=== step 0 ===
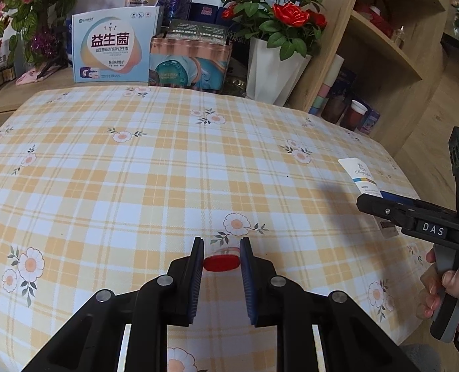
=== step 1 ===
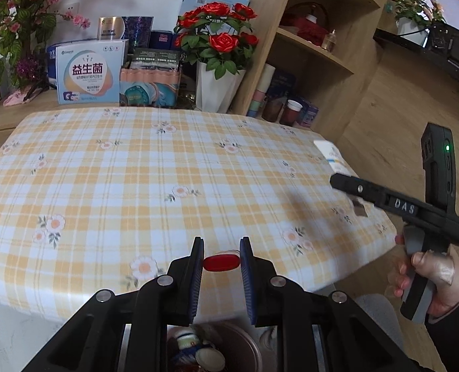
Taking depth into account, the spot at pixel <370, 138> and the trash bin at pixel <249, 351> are 92.1 cm apart.
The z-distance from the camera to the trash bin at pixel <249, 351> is 39.6 cm.
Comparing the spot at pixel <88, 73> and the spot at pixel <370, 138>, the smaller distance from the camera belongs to the spot at pixel <88, 73>.
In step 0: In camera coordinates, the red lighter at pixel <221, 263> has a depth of 11.9 cm.
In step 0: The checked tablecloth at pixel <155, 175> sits 24.8 cm from the camera.
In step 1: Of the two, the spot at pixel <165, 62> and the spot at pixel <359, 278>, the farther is the spot at pixel <359, 278>.
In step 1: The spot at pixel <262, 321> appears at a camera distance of 6.2 cm.
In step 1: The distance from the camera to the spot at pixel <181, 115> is 59.6 cm.
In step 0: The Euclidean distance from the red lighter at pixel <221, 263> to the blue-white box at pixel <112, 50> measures 61.0 cm.
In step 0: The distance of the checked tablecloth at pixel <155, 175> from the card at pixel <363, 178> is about 25.7 cm.
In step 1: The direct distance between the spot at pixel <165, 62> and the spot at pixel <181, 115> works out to 25.6 cm.
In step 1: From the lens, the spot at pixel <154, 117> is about 54.8 cm away.
